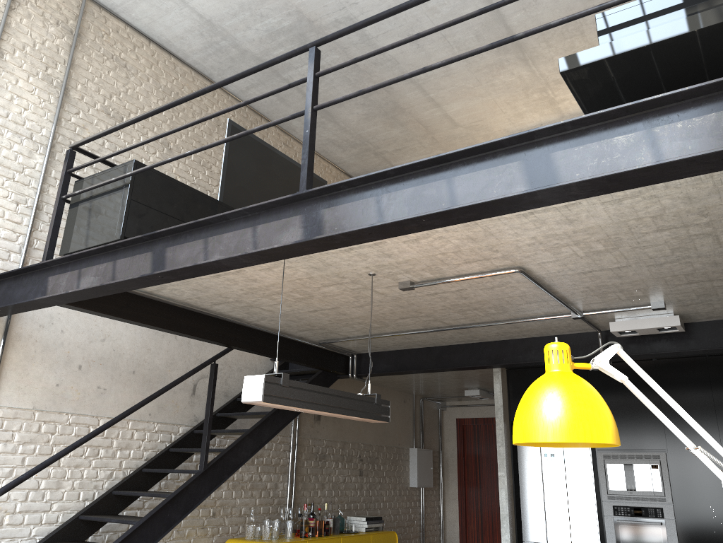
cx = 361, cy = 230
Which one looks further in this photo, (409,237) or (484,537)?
(484,537)

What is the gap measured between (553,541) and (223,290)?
13.1 ft

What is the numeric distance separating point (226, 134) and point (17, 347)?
2184 millimetres

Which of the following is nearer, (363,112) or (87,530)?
(87,530)

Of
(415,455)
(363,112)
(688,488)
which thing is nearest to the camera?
(688,488)

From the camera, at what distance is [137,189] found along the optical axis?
374cm

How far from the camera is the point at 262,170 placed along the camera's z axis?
203 inches

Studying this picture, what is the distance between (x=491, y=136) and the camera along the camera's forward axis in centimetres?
776

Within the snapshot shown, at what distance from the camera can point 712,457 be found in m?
1.22

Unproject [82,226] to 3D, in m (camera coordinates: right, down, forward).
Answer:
(-1.71, -0.03, 3.84)

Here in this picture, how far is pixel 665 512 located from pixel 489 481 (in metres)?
4.14

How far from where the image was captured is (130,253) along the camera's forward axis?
343cm

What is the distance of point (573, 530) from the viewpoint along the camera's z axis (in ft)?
18.7

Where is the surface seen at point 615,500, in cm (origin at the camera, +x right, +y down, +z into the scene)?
(228, 241, 560)

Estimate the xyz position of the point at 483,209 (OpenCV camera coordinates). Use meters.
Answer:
(0.45, -0.08, 2.28)

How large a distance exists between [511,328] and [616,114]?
319 centimetres

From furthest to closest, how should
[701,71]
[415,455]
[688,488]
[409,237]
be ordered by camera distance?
1. [415,455]
2. [688,488]
3. [409,237]
4. [701,71]

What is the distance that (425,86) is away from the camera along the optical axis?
268 inches

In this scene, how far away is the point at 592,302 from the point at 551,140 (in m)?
2.36

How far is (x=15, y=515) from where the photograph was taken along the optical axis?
14.2 feet

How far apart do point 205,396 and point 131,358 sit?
91 centimetres

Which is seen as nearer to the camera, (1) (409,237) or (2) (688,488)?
(1) (409,237)

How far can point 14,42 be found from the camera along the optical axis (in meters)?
4.96
